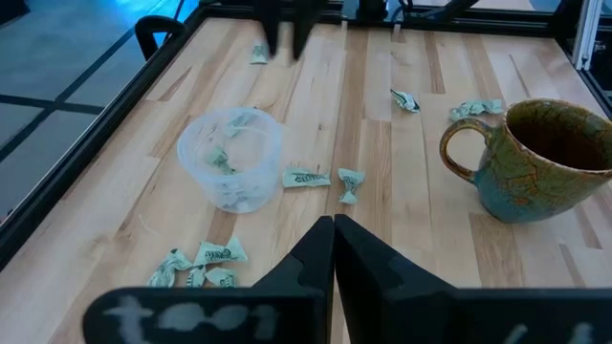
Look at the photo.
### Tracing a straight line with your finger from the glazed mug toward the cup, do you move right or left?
left

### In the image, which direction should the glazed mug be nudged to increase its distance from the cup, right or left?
right

